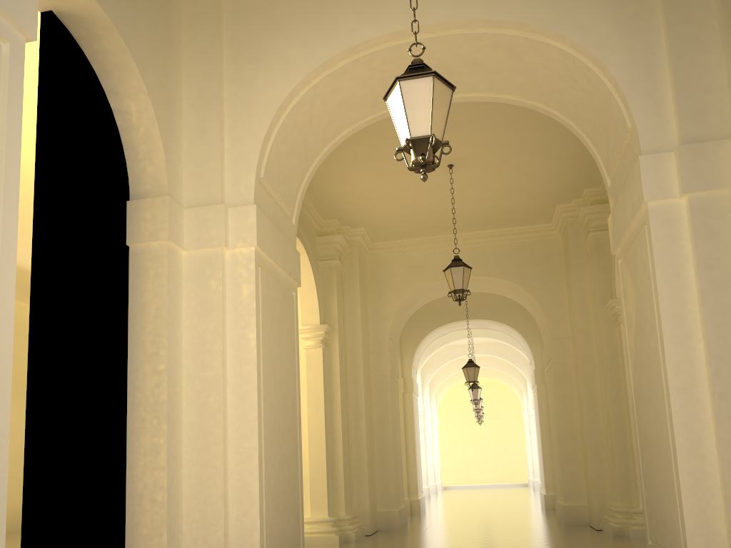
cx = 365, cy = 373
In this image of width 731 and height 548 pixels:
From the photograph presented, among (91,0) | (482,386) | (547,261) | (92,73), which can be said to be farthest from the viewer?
(482,386)

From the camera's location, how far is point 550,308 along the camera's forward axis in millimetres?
13849

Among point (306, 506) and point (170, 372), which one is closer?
point (170, 372)

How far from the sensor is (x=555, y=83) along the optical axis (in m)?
6.52

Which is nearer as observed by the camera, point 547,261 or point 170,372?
point 170,372

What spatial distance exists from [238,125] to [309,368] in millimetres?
6644

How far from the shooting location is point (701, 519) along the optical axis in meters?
5.01

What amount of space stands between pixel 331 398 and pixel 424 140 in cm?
884

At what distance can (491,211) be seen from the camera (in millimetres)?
13115

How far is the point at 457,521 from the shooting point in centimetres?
1514

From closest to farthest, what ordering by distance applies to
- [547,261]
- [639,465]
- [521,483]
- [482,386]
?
[639,465], [547,261], [521,483], [482,386]

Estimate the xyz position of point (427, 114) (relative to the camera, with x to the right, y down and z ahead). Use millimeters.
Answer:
(408, -1712, 4128)

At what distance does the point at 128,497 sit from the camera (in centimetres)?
555

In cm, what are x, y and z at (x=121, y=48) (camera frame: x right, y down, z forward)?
(-210, -280, 537)

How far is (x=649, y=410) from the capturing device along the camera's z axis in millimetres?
5840

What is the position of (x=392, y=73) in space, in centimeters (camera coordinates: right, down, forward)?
(30, -324, 675)

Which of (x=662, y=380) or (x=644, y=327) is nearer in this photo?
(x=662, y=380)

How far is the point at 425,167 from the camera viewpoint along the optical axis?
4222 mm

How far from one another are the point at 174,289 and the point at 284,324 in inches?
52.9

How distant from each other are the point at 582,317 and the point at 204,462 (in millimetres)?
9307

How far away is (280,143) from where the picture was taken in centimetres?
658

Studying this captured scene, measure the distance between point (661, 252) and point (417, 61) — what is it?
2658 millimetres

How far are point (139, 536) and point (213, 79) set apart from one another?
178 inches
